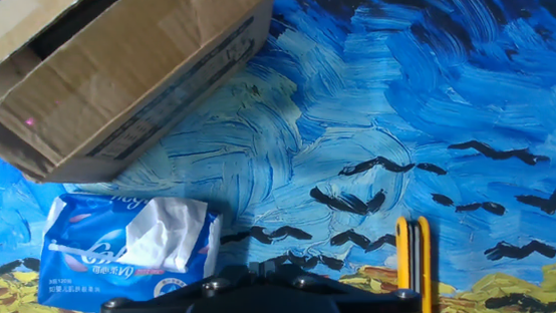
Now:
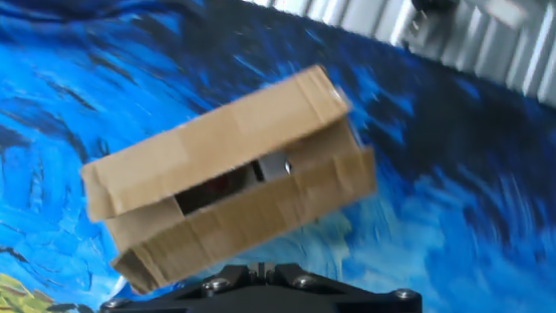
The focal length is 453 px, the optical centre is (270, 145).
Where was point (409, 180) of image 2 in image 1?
[345, 18]
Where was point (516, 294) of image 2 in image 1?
[498, 101]
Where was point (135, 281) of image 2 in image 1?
[17, 160]
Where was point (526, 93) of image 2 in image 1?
out of view
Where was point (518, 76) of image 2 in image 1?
out of view
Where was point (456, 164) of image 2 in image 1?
out of view
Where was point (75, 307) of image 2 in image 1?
[21, 263]
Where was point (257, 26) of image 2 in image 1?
out of view
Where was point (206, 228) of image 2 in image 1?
[78, 71]
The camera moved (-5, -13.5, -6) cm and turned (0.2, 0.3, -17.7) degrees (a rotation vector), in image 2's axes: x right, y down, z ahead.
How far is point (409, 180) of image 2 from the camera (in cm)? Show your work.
Match in image 1: (345, 18)
Lens distortion: small
Without the rotation = (345, 18) rotated by (-0.2, -0.3, 17.7) degrees = (377, 48)
Parallax in y = 48 - 180 = -132 px
Pixels from centre = 48 - 145 = -97 px
Depth = (focal length * move down - pixels from centre * move ahead) / parallax = (453 * (-13.5) - (-97) * (-6)) / (-132) = (-6115.5 - 582) / (-132) = -6697.5 / (-132) = 50.7 cm
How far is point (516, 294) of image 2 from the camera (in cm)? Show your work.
Match in image 1: (498, 101)
Lens distortion: small
Without the rotation = (498, 101) rotated by (-0.2, -0.3, 17.7) degrees = (497, 174)
Parallax in y = 174 - 294 = -120 px
Pixels from centre = 174 - 145 = 29 px
Depth = (focal length * move down - pixels from centre * move ahead) / parallax = (453 * (-13.5) - 29 * (-6)) / (-120) = (-6115.5 - (-174)) / (-120) = -5941.5 / (-120) = 49.5 cm
